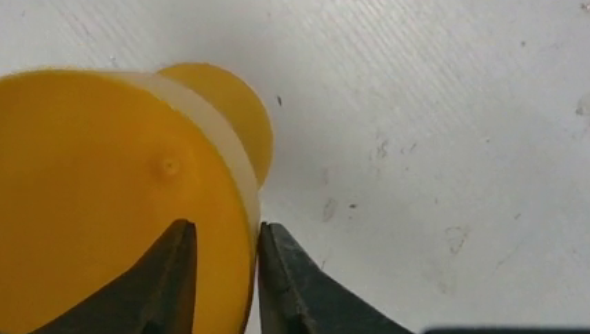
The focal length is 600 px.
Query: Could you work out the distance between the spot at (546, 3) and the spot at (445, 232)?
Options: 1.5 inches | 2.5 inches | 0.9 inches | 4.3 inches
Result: 4.3 inches
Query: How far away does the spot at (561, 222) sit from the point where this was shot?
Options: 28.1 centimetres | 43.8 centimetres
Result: 28.1 centimetres
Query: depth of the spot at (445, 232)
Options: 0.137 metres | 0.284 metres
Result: 0.284 metres
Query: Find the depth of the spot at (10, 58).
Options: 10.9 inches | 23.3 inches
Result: 10.9 inches
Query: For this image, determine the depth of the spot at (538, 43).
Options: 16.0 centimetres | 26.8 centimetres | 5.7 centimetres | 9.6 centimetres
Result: 26.8 centimetres
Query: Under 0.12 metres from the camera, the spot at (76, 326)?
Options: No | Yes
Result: Yes
